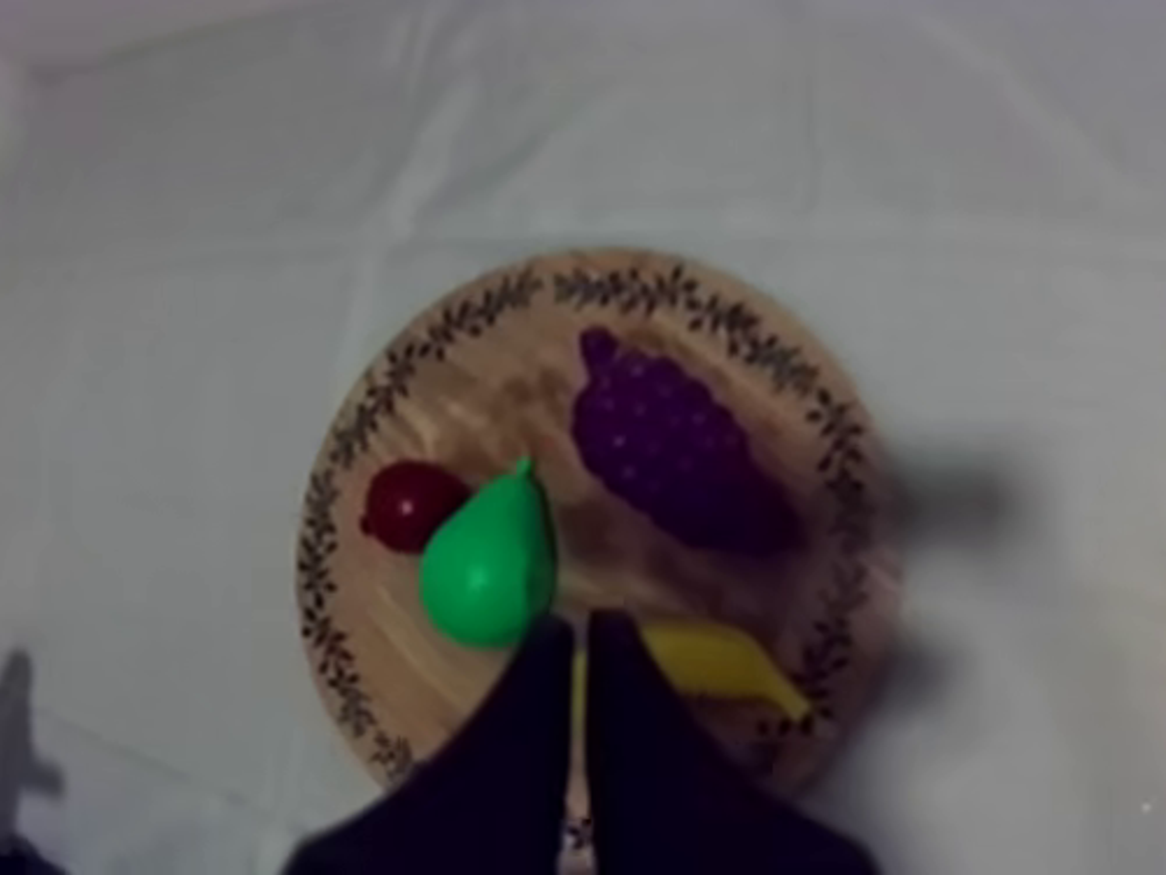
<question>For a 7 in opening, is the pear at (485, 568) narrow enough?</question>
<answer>yep</answer>
